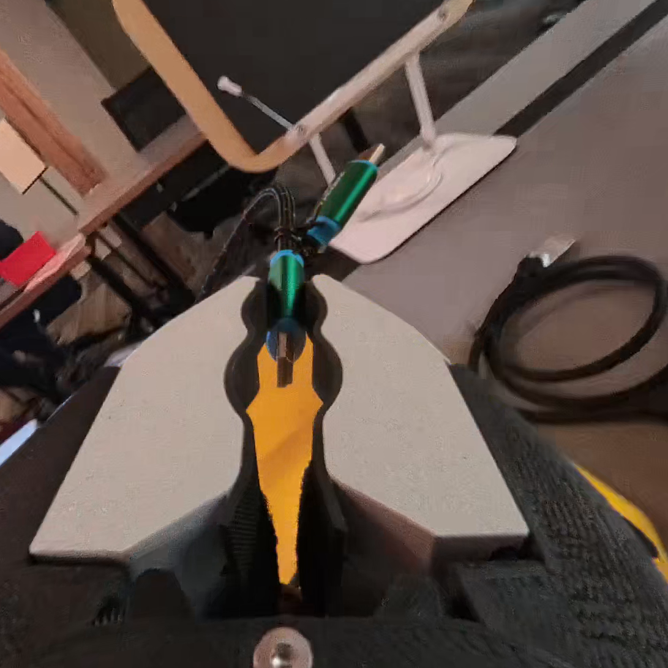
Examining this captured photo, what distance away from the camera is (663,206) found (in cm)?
40.7

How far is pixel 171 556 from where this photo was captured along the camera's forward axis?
0.064 metres

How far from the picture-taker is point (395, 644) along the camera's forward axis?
0.052 m

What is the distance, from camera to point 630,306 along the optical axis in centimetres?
35.7

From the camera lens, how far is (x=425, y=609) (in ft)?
0.193

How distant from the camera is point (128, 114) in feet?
7.223

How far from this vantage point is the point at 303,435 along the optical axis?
42.5 cm

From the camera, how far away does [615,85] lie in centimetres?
56.5

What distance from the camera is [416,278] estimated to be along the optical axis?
0.503 metres
